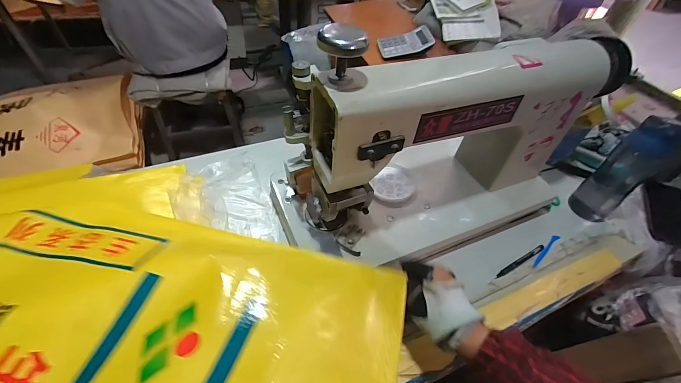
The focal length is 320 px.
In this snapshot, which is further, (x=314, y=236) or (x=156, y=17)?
(x=156, y=17)

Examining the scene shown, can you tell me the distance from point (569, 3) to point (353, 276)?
3.381ft

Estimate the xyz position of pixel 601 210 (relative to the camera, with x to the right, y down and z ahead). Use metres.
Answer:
(0.530, 0.039, 0.638)

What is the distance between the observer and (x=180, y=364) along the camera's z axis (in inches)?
11.83

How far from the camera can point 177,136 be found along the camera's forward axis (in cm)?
141.7

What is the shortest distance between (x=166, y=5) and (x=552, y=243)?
1334 millimetres

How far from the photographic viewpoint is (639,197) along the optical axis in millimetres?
676

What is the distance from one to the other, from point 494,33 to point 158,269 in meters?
1.091

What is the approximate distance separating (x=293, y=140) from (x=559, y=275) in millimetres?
503

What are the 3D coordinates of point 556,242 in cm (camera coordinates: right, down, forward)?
(40.7, 9.5, 59.4)

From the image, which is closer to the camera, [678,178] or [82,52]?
[678,178]

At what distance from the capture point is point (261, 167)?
66.2 centimetres

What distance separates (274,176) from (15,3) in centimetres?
250.5

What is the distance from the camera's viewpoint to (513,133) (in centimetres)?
49.2

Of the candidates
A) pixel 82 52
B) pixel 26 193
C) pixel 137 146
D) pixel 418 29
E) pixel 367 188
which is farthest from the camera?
pixel 82 52

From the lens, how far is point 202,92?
50.04 inches

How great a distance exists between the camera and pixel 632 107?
2.734 ft

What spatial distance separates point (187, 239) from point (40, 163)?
1081 millimetres

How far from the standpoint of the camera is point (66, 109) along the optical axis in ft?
4.042

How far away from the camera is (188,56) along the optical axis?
1.240 metres

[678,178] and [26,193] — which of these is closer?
[26,193]

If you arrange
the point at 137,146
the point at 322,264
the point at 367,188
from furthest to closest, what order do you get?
the point at 137,146 → the point at 367,188 → the point at 322,264

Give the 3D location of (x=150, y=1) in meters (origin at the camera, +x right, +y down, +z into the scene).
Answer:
(-0.631, -0.632, 1.074)
